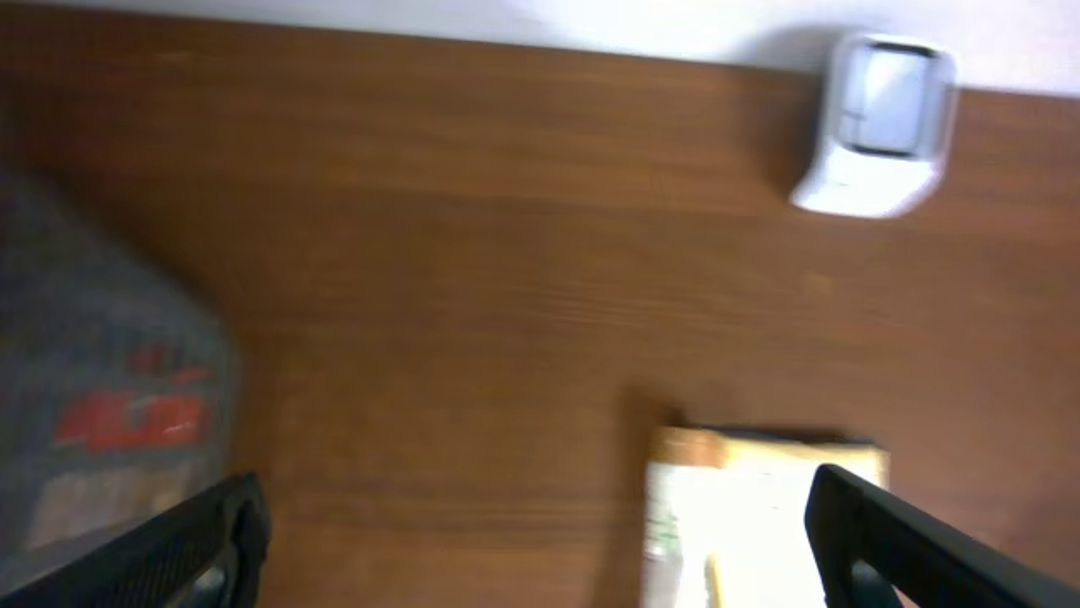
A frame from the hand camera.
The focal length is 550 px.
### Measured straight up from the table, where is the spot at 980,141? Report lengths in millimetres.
0 millimeters

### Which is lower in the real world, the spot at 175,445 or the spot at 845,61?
The spot at 175,445

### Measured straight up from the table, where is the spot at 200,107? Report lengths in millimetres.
0 millimeters

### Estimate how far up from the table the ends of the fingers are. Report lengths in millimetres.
335 millimeters

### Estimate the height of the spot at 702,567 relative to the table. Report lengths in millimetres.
19 millimeters

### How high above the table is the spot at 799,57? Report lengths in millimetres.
20 millimeters

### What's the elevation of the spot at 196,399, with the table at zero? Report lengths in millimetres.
30 millimeters

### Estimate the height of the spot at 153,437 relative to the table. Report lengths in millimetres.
34 millimeters

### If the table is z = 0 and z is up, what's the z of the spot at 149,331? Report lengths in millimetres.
35 millimeters

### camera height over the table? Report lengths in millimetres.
435 millimeters

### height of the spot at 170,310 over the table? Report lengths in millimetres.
36 millimeters

